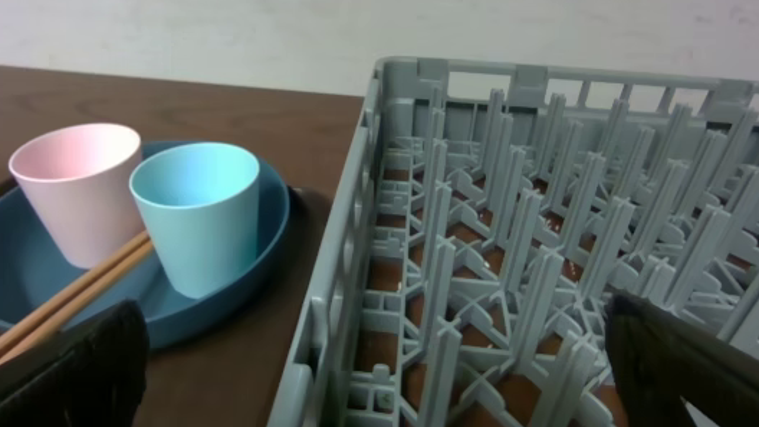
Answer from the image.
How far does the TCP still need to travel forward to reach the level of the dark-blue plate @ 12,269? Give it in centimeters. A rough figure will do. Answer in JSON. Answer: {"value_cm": 17}
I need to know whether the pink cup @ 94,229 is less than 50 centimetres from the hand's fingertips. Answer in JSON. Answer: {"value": true}
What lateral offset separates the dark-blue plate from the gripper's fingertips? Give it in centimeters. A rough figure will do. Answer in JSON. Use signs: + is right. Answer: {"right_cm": -23}
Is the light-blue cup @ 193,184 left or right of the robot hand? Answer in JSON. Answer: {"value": "left"}
